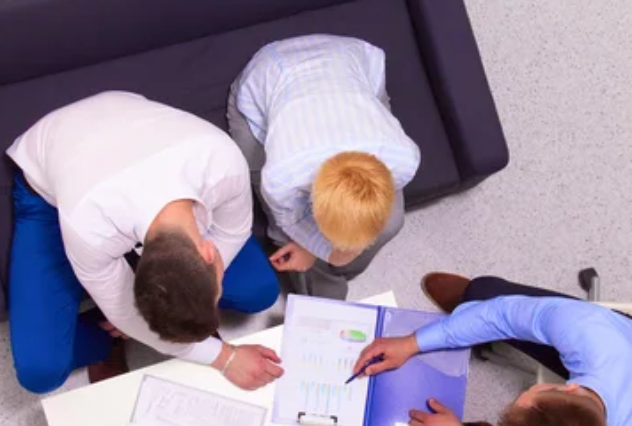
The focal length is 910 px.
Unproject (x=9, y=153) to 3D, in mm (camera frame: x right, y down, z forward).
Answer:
(-782, -152, 2356)

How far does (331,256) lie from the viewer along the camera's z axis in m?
2.32

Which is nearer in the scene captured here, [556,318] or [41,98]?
[556,318]

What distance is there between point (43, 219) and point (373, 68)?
0.95 meters

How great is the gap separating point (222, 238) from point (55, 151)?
0.44 metres

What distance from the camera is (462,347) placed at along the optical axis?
7.51 ft

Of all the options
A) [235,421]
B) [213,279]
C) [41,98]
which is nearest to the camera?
[213,279]

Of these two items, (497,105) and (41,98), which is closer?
(41,98)

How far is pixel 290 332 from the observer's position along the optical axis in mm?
2230

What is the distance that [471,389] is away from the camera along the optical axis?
9.45ft

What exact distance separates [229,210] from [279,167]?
175 mm

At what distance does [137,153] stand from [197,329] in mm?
441

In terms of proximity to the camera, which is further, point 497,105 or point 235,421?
point 497,105

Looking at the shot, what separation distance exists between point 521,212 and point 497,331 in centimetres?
82

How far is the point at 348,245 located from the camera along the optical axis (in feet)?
6.61

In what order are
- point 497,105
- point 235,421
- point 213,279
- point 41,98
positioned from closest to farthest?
1. point 213,279
2. point 235,421
3. point 41,98
4. point 497,105

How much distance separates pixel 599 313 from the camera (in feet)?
6.94

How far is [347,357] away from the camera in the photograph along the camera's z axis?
2.24 m

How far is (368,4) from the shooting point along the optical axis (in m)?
2.66

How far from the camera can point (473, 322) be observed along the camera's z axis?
7.29ft

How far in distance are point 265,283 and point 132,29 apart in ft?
2.56

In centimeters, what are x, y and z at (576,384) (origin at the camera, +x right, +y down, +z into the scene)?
(59, 39, 205)

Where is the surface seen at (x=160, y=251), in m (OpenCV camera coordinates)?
(-0.31, 0.08, 1.80)
